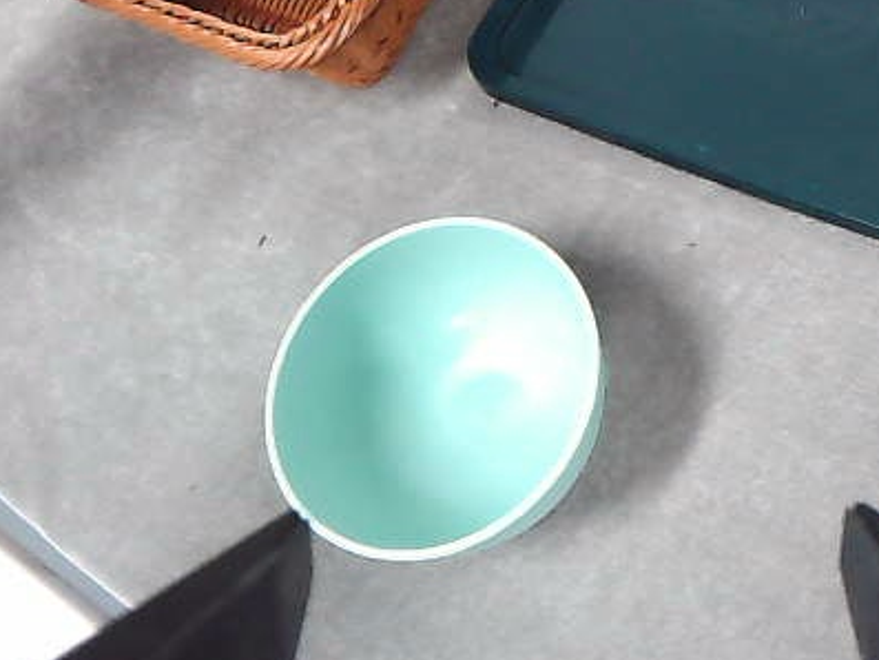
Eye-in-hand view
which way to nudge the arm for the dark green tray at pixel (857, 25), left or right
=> Right.
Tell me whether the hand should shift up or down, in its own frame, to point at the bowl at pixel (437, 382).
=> Down.
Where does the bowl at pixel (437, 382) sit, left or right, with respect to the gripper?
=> Left.
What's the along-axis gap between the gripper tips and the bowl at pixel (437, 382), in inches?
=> About 9 inches.
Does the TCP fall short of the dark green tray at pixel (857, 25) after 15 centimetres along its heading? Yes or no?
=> Yes.
